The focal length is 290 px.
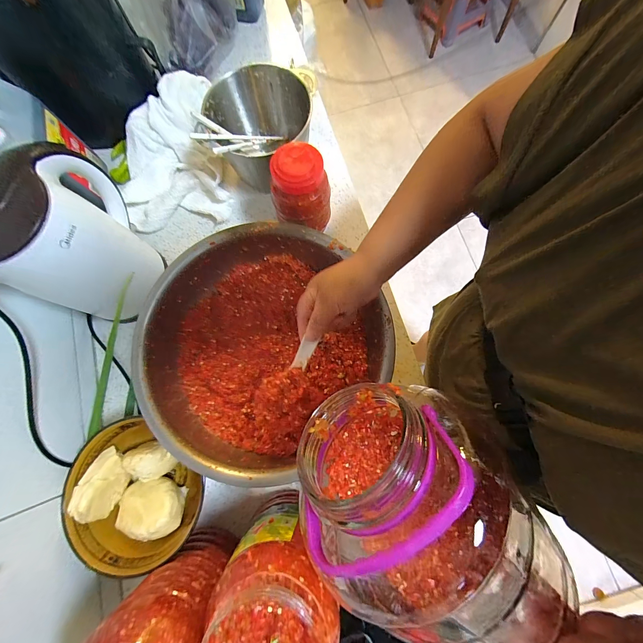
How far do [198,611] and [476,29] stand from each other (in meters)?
2.347

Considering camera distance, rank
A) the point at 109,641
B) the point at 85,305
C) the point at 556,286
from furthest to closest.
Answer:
the point at 85,305 > the point at 109,641 > the point at 556,286

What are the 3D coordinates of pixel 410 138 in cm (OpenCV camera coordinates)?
(45.8, -93.8, 149.5)

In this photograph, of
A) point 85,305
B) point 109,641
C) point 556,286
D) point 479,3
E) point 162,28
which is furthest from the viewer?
point 479,3

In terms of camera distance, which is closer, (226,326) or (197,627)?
(197,627)

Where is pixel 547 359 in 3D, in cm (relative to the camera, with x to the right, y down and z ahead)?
(17.7, 3.0, 22.8)

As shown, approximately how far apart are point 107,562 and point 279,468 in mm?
263

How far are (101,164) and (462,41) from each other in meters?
1.871

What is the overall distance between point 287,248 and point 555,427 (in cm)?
41.6

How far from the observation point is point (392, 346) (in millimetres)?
408

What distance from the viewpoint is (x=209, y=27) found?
0.605 metres

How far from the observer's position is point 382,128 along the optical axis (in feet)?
5.231

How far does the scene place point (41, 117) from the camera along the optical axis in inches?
18.86

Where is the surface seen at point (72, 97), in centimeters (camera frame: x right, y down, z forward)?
(-46.9, -42.2, 54.9)

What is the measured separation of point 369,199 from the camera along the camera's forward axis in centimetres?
143.4

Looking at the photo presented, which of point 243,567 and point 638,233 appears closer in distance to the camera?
point 638,233

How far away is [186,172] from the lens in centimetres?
58.1

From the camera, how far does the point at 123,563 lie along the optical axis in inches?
15.41

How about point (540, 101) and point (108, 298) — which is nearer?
point (540, 101)

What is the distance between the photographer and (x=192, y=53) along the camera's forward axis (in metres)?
0.604

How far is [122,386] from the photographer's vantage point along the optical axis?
531mm

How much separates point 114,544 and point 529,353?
56.7 centimetres

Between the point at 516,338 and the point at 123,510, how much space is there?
550mm
